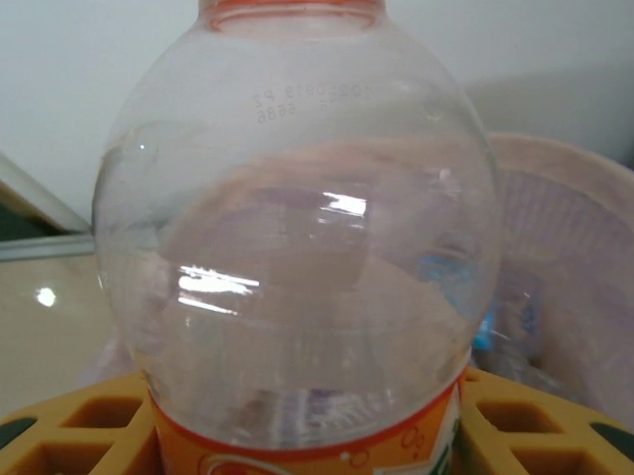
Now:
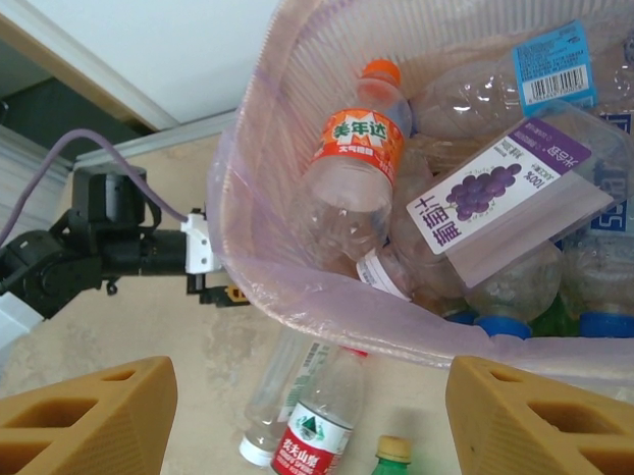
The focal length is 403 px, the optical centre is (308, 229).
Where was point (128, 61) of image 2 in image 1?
[39, 163]
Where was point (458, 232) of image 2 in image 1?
out of view
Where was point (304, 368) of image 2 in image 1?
out of view
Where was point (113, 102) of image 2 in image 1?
[15, 198]
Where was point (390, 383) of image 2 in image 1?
out of view
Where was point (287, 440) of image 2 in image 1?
out of view
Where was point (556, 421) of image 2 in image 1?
on the gripper
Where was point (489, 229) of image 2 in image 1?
out of view
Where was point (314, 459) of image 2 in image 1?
out of view
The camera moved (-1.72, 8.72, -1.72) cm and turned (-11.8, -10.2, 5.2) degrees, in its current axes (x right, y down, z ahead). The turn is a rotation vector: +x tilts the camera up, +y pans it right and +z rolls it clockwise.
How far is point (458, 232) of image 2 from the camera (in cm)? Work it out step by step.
In image 1: out of view, so can't triangulate
Estimated depth ~ 23.8 cm
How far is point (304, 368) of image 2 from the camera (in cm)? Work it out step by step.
In image 1: out of view, so can't triangulate
Estimated depth ~ 44.7 cm
